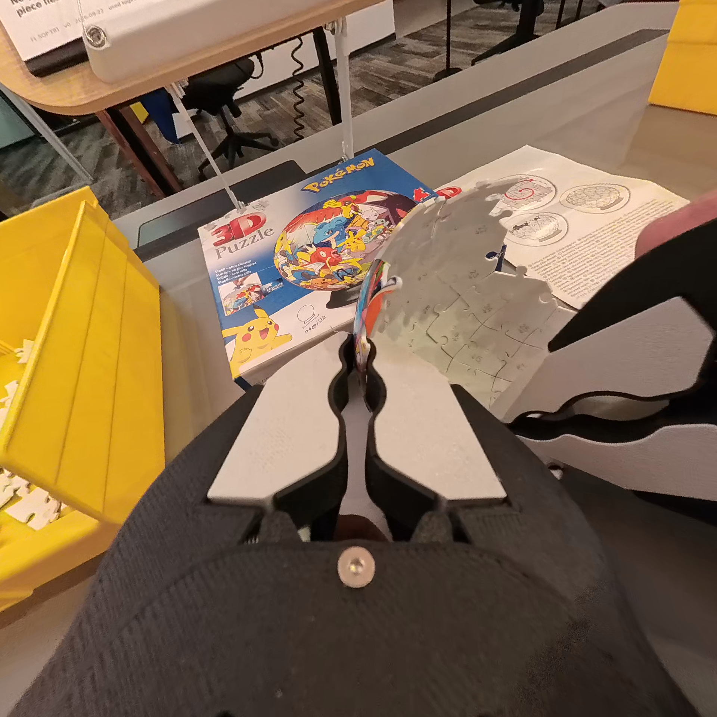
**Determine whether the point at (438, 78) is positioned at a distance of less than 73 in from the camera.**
no

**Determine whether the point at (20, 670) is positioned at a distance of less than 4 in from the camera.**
no

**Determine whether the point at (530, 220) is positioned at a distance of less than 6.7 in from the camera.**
no

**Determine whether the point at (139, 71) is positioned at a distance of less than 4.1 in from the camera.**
no

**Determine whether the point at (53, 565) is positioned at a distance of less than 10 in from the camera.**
yes

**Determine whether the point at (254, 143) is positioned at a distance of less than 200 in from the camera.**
yes

